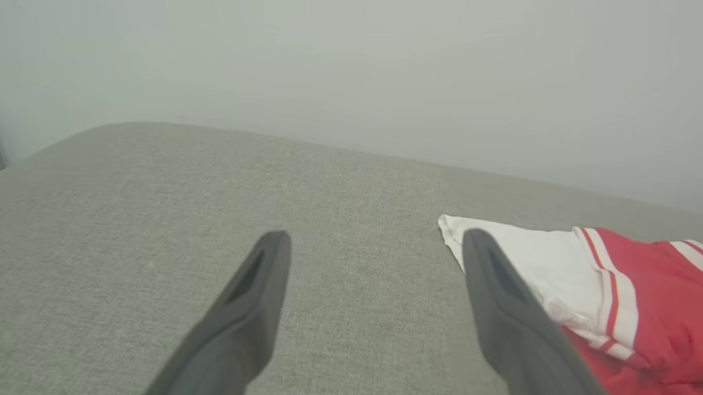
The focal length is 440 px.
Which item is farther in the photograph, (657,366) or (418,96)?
(418,96)

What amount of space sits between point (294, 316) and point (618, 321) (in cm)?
18.2

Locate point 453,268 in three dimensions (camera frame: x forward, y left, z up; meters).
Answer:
(0.302, -0.073, -0.050)

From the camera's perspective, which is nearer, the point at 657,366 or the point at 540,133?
the point at 657,366

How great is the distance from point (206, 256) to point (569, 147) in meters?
0.54

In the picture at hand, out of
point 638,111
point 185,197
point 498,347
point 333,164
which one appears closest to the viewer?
point 498,347

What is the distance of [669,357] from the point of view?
0.20 metres

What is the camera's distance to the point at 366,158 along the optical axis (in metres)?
0.47

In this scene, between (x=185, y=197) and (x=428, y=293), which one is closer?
(x=428, y=293)

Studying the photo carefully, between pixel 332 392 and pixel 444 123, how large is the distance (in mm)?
485

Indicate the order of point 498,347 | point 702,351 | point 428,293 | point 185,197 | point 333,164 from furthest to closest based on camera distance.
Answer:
point 333,164
point 185,197
point 428,293
point 702,351
point 498,347

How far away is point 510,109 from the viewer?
60.4cm

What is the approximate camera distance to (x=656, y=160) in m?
0.60

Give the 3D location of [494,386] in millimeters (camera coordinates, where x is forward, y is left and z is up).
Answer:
(222, -76, -101)

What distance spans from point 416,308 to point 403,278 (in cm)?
2.7

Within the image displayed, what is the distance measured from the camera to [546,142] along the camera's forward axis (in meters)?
0.62

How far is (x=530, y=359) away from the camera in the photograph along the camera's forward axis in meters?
0.07

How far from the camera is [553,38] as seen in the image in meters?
0.55

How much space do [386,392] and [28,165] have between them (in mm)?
377

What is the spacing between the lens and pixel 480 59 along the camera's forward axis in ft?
1.90

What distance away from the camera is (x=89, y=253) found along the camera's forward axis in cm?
29.0

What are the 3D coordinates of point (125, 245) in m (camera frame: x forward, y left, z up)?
(0.298, 0.148, -0.032)

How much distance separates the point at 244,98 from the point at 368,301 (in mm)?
478
